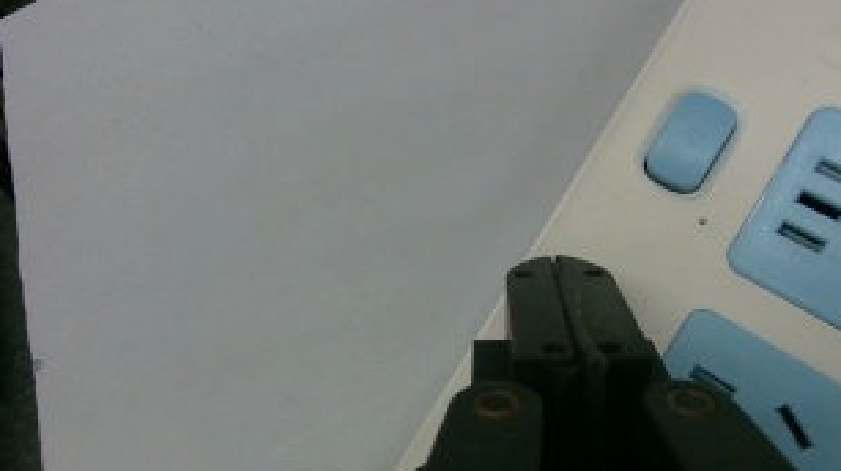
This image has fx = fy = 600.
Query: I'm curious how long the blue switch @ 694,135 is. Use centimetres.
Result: 1.8 cm
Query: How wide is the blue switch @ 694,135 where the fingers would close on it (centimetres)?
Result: 1.1 cm
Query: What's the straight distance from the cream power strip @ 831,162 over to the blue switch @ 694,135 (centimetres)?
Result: 2.3 cm
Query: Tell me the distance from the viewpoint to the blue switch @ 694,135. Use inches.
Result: 4.2 in
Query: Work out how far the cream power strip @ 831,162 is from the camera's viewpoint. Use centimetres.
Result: 10.2 cm
